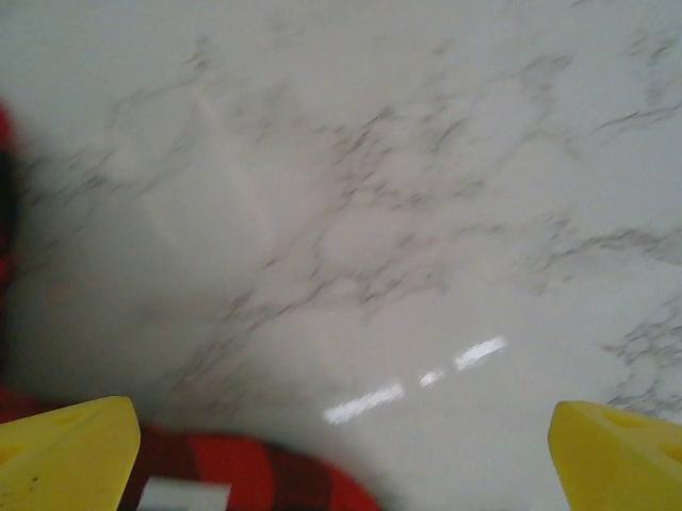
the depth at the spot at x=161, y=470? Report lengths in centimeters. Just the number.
16.8
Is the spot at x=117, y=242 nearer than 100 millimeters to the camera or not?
no
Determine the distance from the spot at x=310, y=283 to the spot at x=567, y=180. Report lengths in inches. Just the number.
5.3
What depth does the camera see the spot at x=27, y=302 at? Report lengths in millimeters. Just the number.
223
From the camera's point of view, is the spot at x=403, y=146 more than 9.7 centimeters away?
yes
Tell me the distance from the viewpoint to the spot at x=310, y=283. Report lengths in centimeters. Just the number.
21.5
